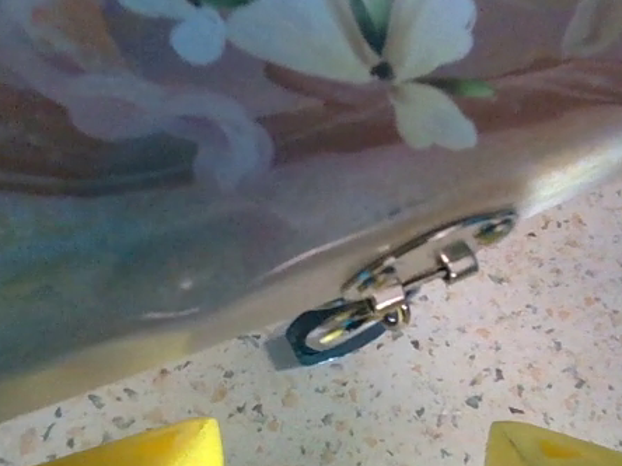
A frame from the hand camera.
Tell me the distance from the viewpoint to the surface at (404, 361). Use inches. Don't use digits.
five inches
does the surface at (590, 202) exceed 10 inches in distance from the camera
no
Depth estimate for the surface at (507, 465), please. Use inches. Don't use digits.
three inches
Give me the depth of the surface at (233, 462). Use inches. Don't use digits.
five inches
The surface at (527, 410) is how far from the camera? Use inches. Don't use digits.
five inches
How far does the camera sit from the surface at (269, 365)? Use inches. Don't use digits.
five inches
